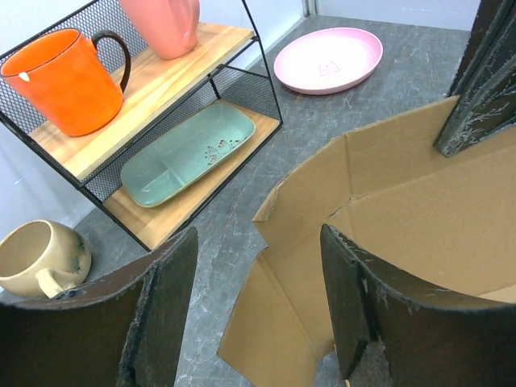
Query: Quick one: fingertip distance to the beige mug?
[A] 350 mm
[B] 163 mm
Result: [A]
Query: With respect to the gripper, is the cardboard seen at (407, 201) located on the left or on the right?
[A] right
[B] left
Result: [A]
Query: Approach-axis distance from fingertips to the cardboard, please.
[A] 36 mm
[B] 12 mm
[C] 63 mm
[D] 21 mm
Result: [A]
